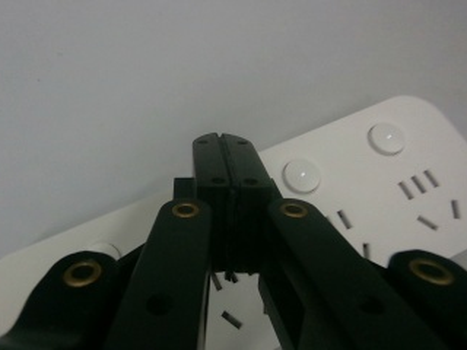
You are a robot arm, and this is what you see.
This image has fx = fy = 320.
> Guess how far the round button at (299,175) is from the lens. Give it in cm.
12.8
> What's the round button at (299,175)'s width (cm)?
1.6
